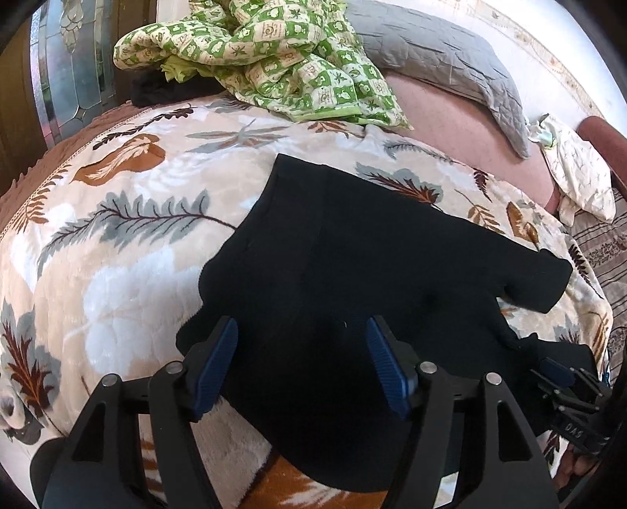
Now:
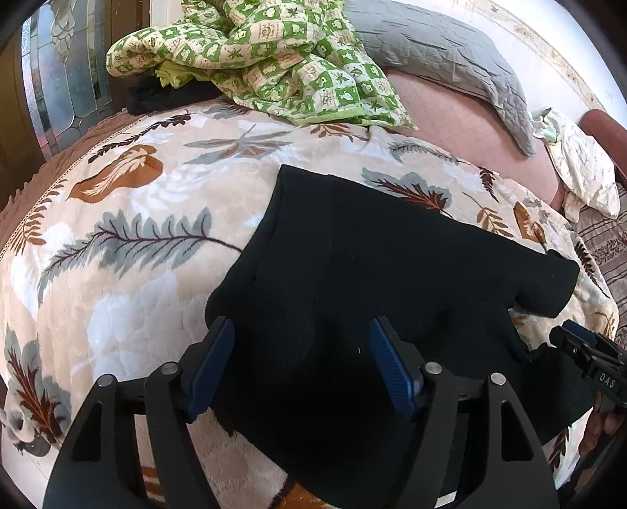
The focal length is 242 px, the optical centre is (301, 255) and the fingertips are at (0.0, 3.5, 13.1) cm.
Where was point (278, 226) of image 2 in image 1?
[271, 208]
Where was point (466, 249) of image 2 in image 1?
[455, 240]
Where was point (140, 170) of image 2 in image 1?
[143, 157]
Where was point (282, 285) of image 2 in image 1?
[272, 258]
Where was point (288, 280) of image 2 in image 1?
[278, 254]
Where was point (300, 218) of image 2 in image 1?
[293, 202]
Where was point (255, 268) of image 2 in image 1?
[247, 242]
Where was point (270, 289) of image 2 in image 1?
[261, 261]
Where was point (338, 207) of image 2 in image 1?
[330, 195]
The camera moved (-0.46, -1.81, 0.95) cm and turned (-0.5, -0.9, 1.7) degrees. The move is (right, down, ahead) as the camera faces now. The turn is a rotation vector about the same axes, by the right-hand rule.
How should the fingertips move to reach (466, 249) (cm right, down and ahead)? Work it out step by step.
Same point in image 1: (455, 240)
Lens distortion: too large to triangulate
Estimated depth ≈ 21.6 cm
Right of the camera ≈ 17.8 cm
Down from the camera ≈ -0.6 cm
Offset = (right, down, depth) - fingertips = (17.8, -0.6, 21.6) - (0.0, 3.5, 13.1) = (17.8, -4.1, 8.5) cm
Between the fingers? no
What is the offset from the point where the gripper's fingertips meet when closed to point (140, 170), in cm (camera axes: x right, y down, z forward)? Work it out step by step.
Same point in image 1: (143, 157)
Lens distortion: too large to triangulate
Estimated depth ≈ 23.6 cm
Right of the camera ≈ -19.8 cm
Down from the camera ≈ -10.5 cm
Offset = (right, down, depth) - fingertips = (-19.8, -10.5, 23.6) - (0.0, 3.5, 13.1) = (-19.8, -14.0, 10.5) cm
Between the fingers? no
